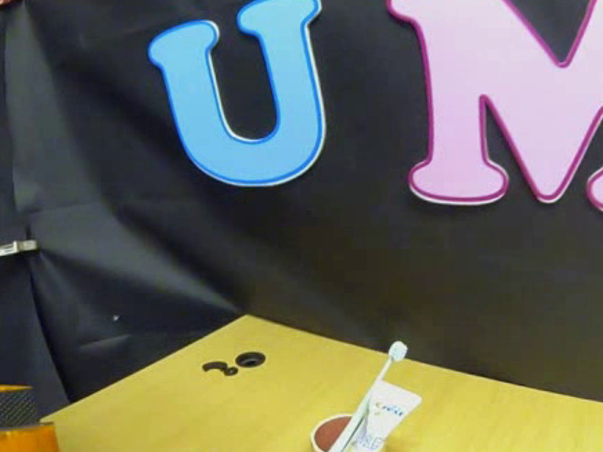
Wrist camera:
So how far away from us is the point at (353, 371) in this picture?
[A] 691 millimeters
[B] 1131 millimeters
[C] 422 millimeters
[A]

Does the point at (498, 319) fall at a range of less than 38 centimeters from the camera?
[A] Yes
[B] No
[B]

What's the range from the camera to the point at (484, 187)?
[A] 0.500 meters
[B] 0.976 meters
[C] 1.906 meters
[A]

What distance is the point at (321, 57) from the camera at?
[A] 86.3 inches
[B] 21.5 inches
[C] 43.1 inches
[B]

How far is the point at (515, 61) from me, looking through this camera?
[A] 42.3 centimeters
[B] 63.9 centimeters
[A]

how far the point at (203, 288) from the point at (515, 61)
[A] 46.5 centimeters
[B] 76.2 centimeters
[B]

